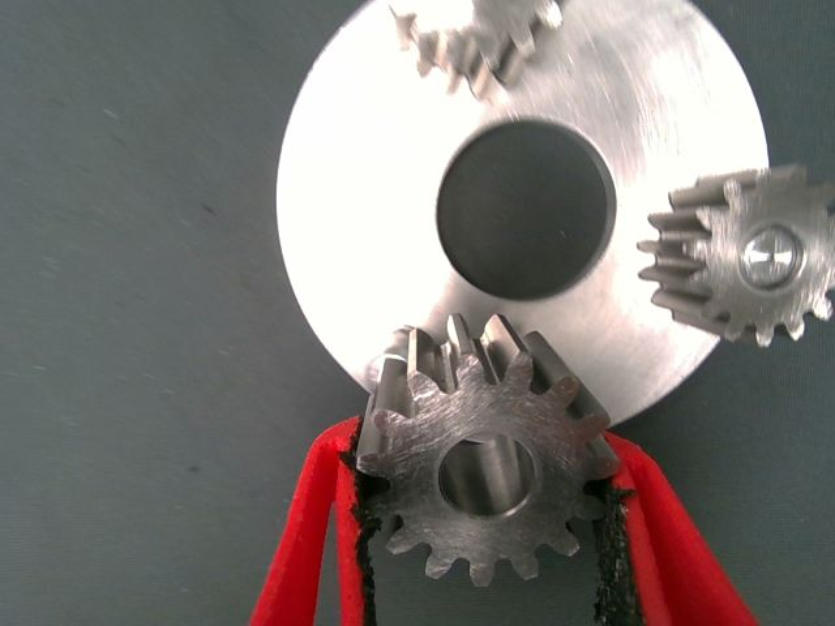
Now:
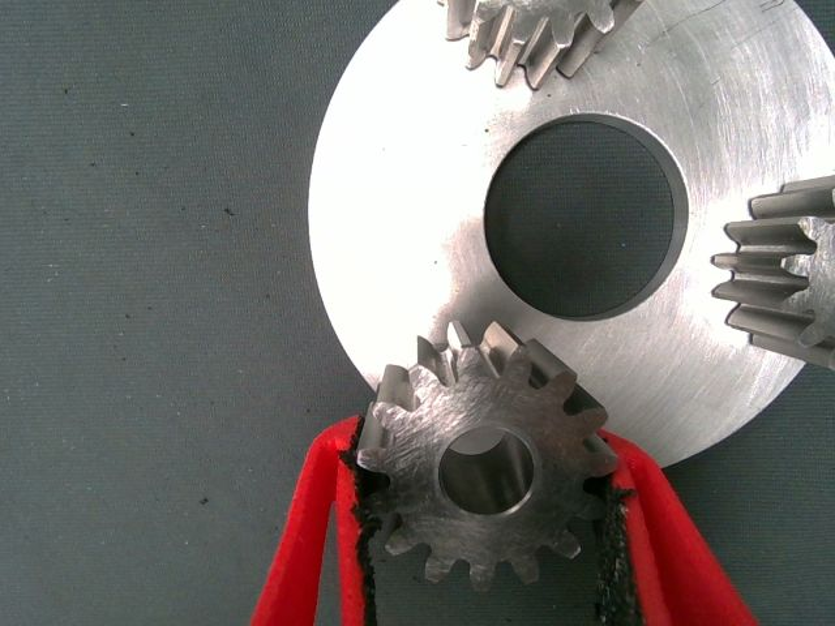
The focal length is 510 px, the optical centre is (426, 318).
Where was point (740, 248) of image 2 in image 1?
[662, 236]
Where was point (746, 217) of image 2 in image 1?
[668, 208]
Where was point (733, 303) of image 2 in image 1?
[657, 284]
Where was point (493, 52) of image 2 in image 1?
[437, 62]
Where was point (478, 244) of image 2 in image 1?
[433, 239]
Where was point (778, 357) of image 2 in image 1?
[696, 331]
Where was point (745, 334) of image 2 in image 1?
[668, 311]
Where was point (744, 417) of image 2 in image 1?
[670, 385]
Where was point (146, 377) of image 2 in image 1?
[138, 359]
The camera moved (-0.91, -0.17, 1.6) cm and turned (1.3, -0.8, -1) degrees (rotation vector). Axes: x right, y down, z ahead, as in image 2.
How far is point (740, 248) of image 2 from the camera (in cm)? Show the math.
Match in image 1: (662, 236)
Lens distortion: small
With the camera's turn undone = (662, 236) rotated by (-1.3, 0.8, 1) degrees = (671, 252)
Parallax in x = 671 - 740 = -69 px
Pixels from centre = 671 - 426 = 245 px
Depth = (focal length · move right - pixels from centre · move ahead) / parallax = (510 · (-0.91) - 245 · 1.6) / (-69) = (-464.1 - 392) / (-69) = -856.1 / (-69) = 12.4 cm
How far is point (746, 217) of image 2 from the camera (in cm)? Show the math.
Match in image 1: (668, 208)
Lens distortion: small
With the camera's turn undone = (668, 208) rotated by (-1.3, 0.8, 1) degrees = (677, 224)
Parallax in x = 677 - 746 = -69 px
Pixels from centre = 677 - 426 = 251 px
Depth = (focal length · move right - pixels from centre · move ahead) / parallax = (510 · (-0.91) - 251 · 1.6) / (-69) = (-464.1 - 401.6) / (-69) = -865.7 / (-69) = 12.5 cm
